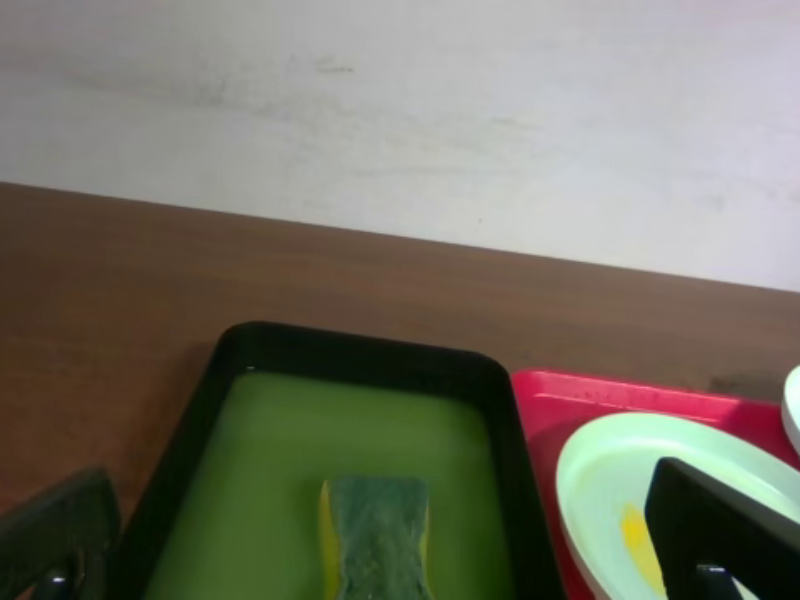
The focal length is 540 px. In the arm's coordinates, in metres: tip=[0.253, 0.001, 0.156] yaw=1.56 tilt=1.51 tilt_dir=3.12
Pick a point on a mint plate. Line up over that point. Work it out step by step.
Mint plate: pixel (610, 484)
Where the gripper would land: below the image
Offset right in the image ~ 0.168 m
Offset up in the image ~ 0.166 m
Image right, in the arm's axes = (cos(yaw), sin(yaw)) = (cos(1.56), sin(1.56)) = (0.011, 1.000)
Image up, in the arm's axes = (-sin(yaw), cos(yaw)) = (-1.000, 0.011)
Move = offset right * image right + offset up * image up = 0.168 * (0.011, 1.000) + 0.166 * (-1.000, 0.011) = (-0.164, 0.170) m
Target = tip + move = (0.253, 0.001) + (-0.164, 0.170) = (0.089, 0.171) m
Length of the move = sqrt((-0.164)**2 + 0.170**2) = 0.236 m
Lined up already (within 0.02 m)? 0.236 >= 0.02, so no
